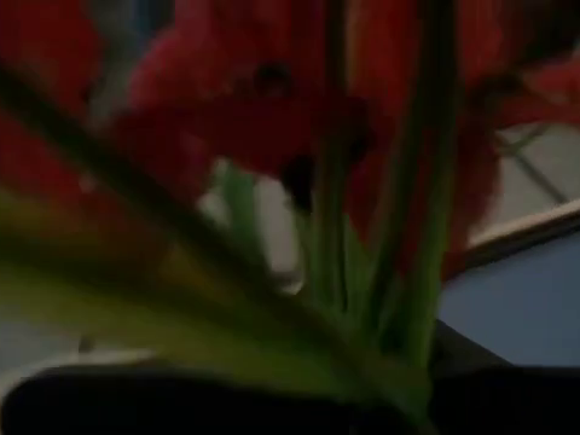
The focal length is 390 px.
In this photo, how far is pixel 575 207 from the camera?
19.04 inches

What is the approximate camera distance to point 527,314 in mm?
391

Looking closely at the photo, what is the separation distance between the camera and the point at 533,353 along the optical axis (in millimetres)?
364

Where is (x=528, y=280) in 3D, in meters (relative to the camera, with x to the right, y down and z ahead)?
(0.267, 0.071, 0.419)

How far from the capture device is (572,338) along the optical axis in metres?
0.373

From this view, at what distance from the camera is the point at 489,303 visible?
399 millimetres

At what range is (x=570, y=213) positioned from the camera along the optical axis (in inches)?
18.73

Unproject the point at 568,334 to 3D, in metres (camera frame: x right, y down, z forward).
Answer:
(0.282, 0.118, 0.376)

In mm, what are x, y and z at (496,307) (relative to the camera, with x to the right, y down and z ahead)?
(217, 95, 397)

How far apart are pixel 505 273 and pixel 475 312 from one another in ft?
0.228

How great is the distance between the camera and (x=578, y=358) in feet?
1.181

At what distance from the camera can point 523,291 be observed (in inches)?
16.12

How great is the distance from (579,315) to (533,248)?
9.1 cm

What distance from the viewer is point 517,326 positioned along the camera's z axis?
1.254 feet
